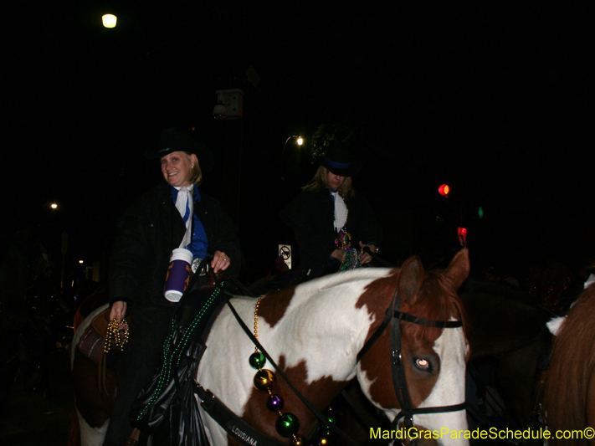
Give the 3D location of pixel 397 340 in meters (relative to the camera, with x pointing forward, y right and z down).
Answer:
(2.02, 0.45, 0.53)

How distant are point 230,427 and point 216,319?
2.15 ft

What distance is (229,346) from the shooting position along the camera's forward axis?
2.52 meters

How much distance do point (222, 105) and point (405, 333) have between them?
6.23 metres

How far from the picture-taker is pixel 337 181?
13.5 feet

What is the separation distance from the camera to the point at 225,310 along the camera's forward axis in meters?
2.78

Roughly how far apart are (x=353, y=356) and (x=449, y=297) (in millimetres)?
546

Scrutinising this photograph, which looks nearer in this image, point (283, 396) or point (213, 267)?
point (283, 396)

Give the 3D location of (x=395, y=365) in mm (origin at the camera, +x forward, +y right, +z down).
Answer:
(2008, 440, 640)

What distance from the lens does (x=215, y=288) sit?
2.91 meters

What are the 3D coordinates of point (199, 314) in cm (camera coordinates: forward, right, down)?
(273, -60, 56)

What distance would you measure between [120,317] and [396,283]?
165 cm

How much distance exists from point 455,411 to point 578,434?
1.98 ft

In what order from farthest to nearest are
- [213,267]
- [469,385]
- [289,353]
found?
[469,385], [213,267], [289,353]

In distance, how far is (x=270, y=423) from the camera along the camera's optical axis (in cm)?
232

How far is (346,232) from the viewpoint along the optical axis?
405cm

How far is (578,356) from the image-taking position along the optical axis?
6.70ft

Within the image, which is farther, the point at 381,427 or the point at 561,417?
the point at 381,427

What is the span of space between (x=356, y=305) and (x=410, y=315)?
0.29 m

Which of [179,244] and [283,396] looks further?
[179,244]

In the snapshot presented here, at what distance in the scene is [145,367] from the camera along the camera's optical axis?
2687mm

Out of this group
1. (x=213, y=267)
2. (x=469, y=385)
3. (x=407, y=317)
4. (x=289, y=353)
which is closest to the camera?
(x=407, y=317)

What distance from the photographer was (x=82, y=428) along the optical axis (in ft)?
11.5
